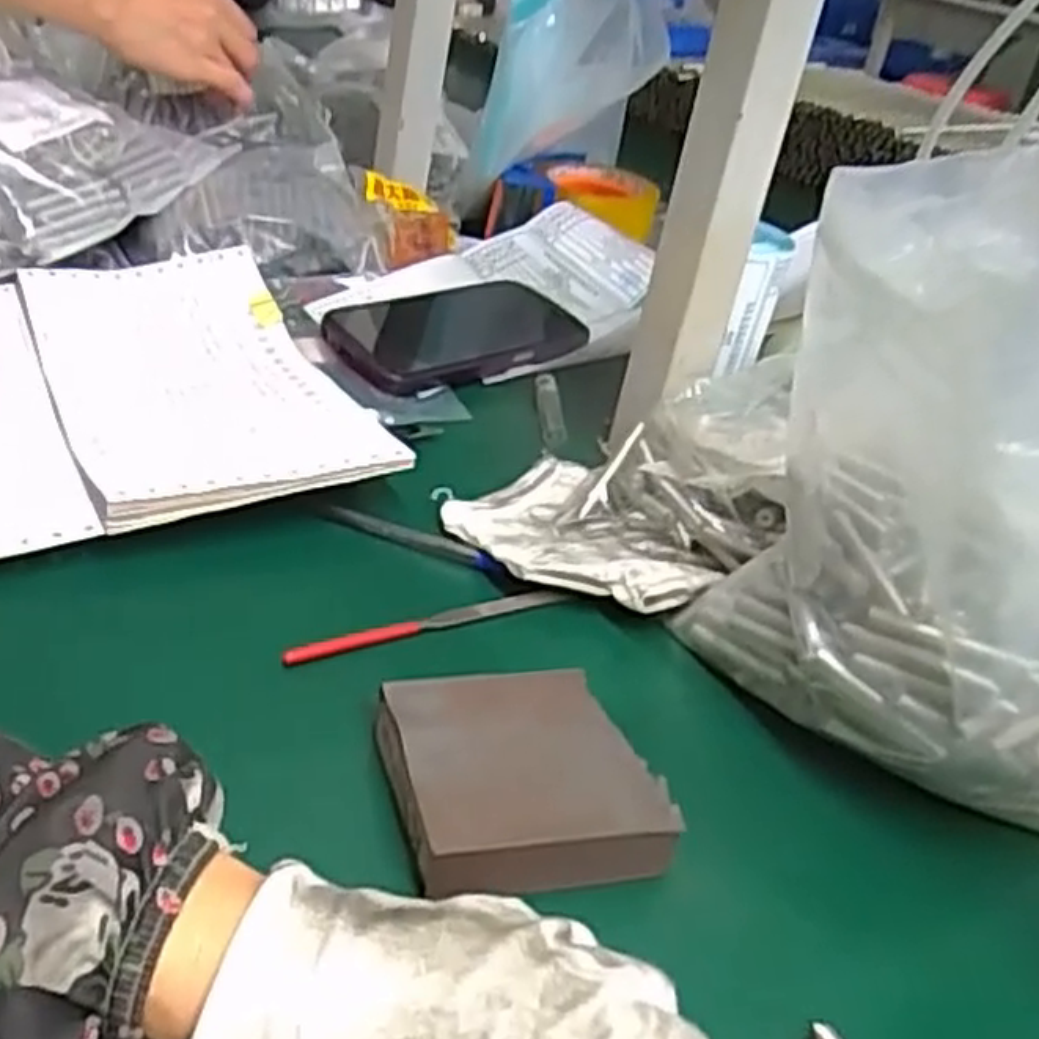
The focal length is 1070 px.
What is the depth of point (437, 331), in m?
0.640
